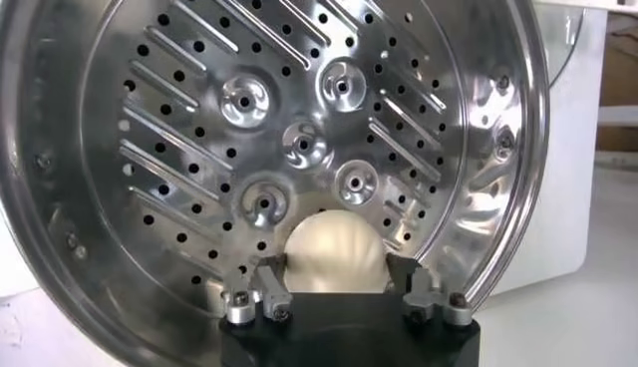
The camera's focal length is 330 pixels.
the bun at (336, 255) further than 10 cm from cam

Yes.

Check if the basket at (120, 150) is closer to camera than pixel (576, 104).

Yes.

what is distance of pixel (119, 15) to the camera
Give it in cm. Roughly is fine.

Approx. 19 cm.

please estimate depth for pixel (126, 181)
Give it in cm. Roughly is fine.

Approx. 21 cm.

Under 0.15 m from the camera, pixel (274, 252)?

No.

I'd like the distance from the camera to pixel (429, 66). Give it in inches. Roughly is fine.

Approx. 10 in.

